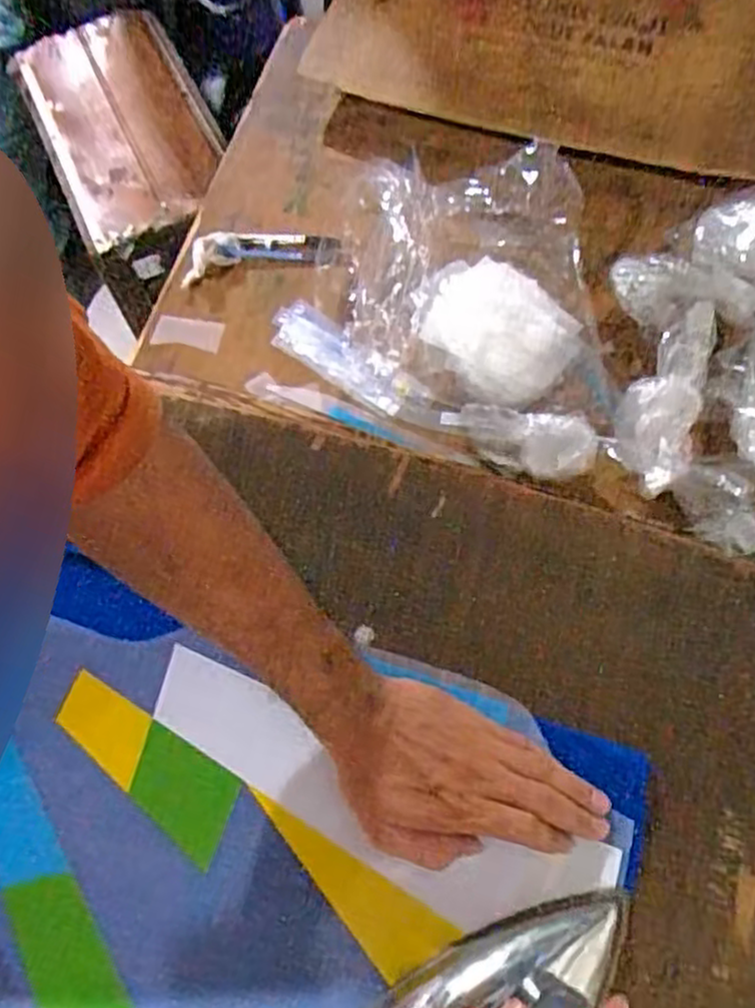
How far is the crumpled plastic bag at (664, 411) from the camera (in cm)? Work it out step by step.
Edge pixels: (693, 303), (652, 498)
True span ≈ 15.4 cm
Span in pixels = sqrt((693 - 652)^2 + (498 - 303)^2) = 199 px
Focal length ≈ 740 px
Depth = focal length * true span / span in pixels = 740 * 15.4 / 199 = 57.3 cm
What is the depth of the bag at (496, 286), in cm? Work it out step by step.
Edge pixels: (529, 143), (527, 409)
True span ≈ 21.9 cm
Span in pixels = sqrt((529 - 527)^2 + (409 - 143)^2) = 266 px
Depth = focal length * true span / span in pixels = 740 * 21.9 / 266 = 60.9 cm
